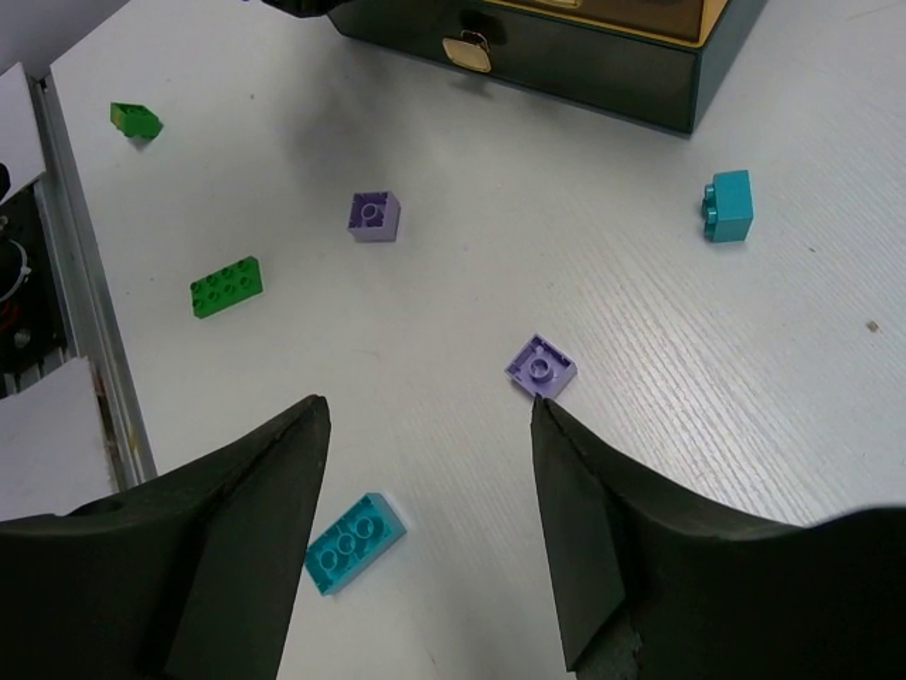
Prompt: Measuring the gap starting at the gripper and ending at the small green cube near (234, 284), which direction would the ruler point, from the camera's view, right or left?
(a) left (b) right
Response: a

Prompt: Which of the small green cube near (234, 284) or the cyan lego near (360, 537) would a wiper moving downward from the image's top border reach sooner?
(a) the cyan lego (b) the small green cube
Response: b

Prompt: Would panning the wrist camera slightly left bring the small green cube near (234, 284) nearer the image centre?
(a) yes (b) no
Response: a

